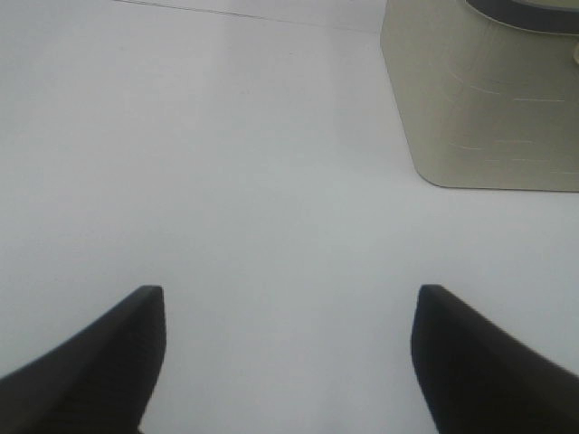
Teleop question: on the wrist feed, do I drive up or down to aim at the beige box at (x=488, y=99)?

Up, toward the beige box at (x=488, y=99).

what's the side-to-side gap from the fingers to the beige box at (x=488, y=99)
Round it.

7in to the right, more or less.

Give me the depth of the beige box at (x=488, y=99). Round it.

15in.

